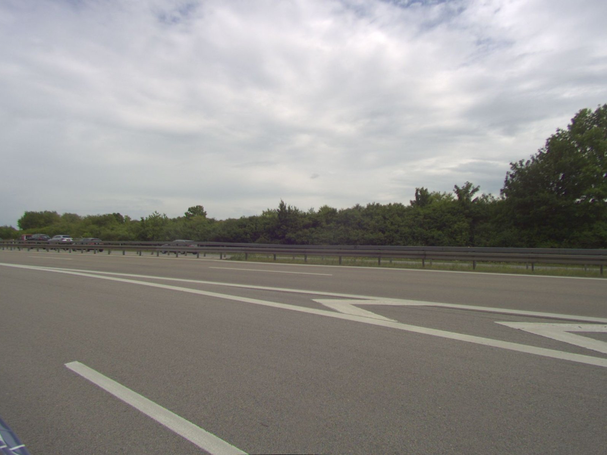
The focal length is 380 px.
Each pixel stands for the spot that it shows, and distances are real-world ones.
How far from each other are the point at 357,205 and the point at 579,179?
20643mm

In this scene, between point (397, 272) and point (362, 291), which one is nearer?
point (362, 291)

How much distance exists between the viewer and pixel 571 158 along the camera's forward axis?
3055cm

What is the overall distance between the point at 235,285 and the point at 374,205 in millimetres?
34260

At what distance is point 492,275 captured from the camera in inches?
541

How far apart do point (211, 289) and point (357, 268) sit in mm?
8448

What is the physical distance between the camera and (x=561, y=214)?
30448 mm

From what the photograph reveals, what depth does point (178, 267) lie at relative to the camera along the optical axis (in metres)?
17.1

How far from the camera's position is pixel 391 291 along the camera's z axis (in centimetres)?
945

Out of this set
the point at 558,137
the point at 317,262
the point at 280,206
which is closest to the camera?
the point at 317,262

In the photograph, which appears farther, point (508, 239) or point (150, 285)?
point (508, 239)

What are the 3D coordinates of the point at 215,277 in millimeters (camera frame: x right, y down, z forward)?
(-3058, 1674, 12971)

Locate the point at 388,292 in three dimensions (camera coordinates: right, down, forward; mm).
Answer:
(2056, 1531, 9292)

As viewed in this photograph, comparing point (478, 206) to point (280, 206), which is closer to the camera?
point (478, 206)

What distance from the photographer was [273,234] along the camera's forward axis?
45158mm

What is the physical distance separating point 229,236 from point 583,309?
140 ft

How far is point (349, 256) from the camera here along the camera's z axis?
18.1 metres

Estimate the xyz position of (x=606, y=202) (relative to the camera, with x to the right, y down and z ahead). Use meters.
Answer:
(22.28, -1.81, 28.91)

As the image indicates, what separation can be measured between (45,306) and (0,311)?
764mm

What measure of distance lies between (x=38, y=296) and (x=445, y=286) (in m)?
10.3

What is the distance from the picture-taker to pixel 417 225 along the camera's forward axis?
1454 inches

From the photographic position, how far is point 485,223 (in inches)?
1427

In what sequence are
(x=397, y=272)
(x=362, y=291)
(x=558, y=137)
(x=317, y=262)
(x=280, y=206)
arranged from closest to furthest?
(x=362, y=291) → (x=397, y=272) → (x=317, y=262) → (x=558, y=137) → (x=280, y=206)
